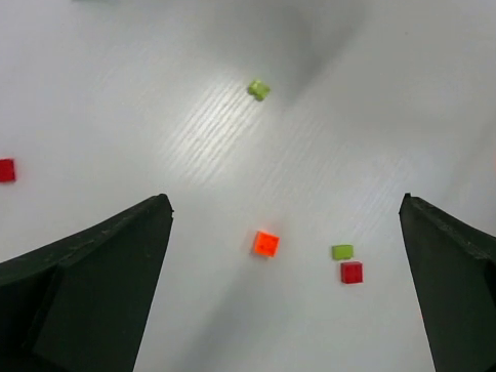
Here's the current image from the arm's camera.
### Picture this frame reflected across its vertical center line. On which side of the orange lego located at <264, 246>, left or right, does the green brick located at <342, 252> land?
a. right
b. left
b.

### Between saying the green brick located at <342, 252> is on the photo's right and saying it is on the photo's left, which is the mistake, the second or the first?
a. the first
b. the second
b.

